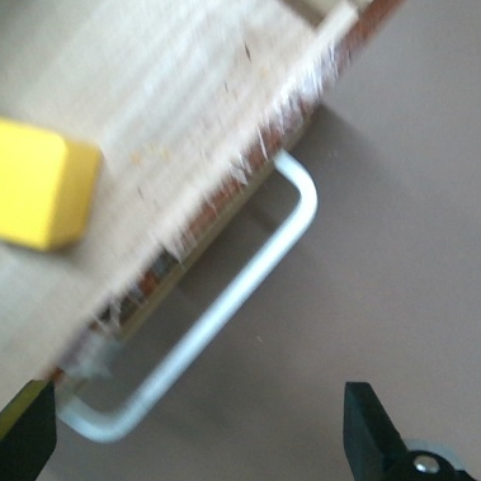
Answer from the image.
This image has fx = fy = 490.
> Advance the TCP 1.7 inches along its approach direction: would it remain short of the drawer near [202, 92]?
Yep.
